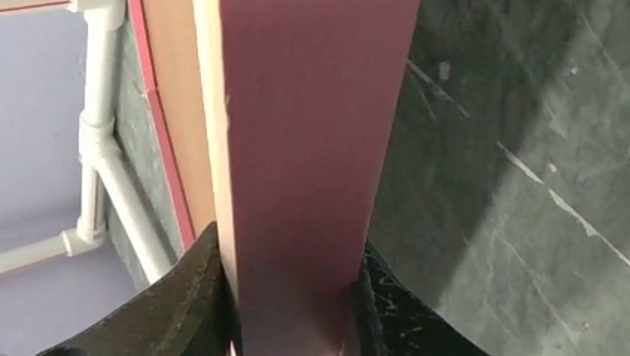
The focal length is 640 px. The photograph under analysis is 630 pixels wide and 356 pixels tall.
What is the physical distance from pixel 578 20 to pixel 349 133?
5.92 inches

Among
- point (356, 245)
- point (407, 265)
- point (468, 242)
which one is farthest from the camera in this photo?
point (407, 265)

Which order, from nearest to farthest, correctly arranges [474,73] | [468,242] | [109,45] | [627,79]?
[627,79] → [474,73] → [468,242] → [109,45]

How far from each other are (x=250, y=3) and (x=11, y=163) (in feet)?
2.488

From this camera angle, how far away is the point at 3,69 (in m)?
0.659

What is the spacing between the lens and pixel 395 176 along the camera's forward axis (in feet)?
1.005

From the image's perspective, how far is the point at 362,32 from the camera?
0.249 feet

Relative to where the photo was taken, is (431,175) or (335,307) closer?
(335,307)

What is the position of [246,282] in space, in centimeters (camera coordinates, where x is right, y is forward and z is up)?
(-1.1, 10.5, -1.7)

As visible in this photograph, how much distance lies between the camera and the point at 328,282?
0.371 feet

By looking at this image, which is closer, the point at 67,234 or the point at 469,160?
the point at 469,160

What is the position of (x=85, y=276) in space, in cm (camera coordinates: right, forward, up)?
(-28.2, 79.7, -12.1)

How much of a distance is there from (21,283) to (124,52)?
1.160 feet

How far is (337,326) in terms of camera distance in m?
0.126

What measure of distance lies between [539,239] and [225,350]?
0.165 metres

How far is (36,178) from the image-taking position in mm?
780

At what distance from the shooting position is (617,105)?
0.663ft

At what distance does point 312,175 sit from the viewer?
0.300 ft

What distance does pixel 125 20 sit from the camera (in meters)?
0.563

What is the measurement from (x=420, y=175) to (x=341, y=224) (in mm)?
193

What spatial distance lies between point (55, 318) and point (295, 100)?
753 millimetres

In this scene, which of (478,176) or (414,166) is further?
(414,166)

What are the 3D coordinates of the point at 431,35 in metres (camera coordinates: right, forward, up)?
(0.048, 0.263, 0.059)
